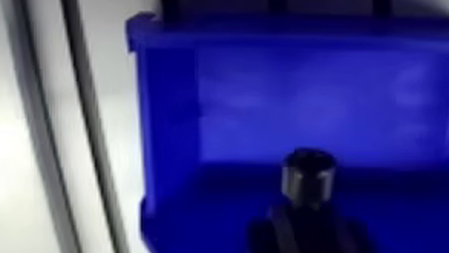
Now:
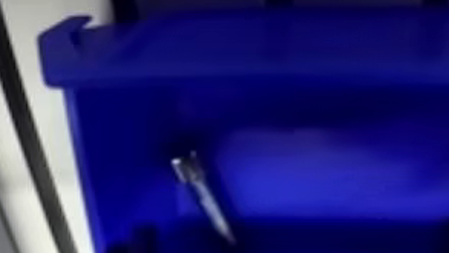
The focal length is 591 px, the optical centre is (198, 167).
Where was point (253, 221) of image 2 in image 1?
[253, 167]
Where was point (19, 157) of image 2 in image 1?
[79, 118]
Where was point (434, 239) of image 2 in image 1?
[382, 182]
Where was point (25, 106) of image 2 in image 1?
[86, 80]
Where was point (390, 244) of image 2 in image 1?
[351, 185]
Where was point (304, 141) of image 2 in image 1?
[291, 107]
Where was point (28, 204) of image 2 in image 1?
[81, 156]
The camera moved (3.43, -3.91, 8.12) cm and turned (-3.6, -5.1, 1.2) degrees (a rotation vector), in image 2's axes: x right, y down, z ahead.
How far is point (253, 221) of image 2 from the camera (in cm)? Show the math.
Same point in image 1: (253, 167)
Lens distortion: small
Corrected for the turn = (253, 167) rotated by (3.6, 5.1, -1.2) degrees = (306, 128)
Disparity in y = 128 − 221 = -93 px
Pixels from centre = 128 − 167 = -39 px
Depth = (focal length × move down − pixels from centre × move ahead) ÷ disparity = (591 × (-3.91) − (-39) × 8.12) ÷ (-93) = (-2310.81 − (-316.68)) ÷ (-93) = -1994.13 ÷ (-93) = 21.4 cm
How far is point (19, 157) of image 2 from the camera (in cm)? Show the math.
Same point in image 1: (79, 118)
Lens distortion: too large to triangulate
Estimated depth ≈ 22.3 cm
